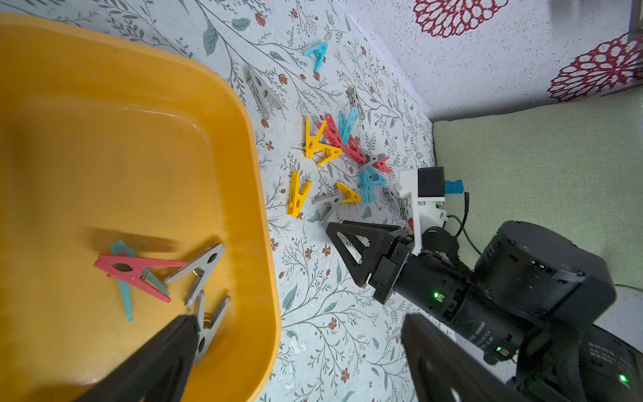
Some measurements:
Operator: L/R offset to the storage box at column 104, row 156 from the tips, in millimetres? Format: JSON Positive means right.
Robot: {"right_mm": -149}
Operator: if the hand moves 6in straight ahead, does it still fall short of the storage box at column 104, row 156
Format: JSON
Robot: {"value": false}
